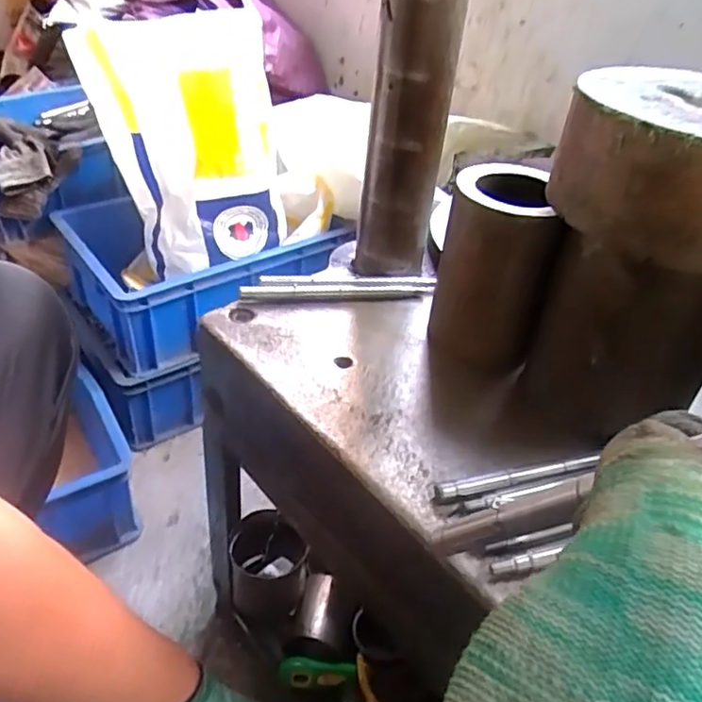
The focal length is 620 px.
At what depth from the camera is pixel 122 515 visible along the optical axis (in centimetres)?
80.7

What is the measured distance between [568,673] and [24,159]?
95.5 centimetres

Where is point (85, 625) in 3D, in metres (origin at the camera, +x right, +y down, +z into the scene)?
(-0.168, 0.173, 0.392)

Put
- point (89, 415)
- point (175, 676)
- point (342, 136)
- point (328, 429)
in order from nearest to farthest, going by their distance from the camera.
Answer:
1. point (328, 429)
2. point (175, 676)
3. point (89, 415)
4. point (342, 136)

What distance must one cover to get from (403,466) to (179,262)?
0.652m

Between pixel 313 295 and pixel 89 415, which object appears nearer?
pixel 313 295

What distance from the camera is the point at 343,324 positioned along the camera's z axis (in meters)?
0.523

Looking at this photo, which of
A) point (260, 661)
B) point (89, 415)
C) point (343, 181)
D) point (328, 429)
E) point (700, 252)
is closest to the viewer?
point (700, 252)

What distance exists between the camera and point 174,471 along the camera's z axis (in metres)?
0.945

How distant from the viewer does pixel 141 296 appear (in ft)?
2.648

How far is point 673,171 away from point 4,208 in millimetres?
858

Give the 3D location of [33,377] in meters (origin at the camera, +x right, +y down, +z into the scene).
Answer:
(-0.238, 0.020, 0.460)

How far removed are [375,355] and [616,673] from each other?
1.339ft

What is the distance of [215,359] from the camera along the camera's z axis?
0.511 meters

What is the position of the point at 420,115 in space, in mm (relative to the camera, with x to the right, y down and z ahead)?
(52, -178, 464)

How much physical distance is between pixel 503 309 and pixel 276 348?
0.176m

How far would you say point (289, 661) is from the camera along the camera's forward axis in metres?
0.676

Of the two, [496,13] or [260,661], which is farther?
[496,13]

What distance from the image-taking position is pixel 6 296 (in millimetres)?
457

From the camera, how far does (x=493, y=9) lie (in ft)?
3.383

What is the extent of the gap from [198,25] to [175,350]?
0.442 metres

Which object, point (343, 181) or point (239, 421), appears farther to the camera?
point (343, 181)

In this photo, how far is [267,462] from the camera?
503mm
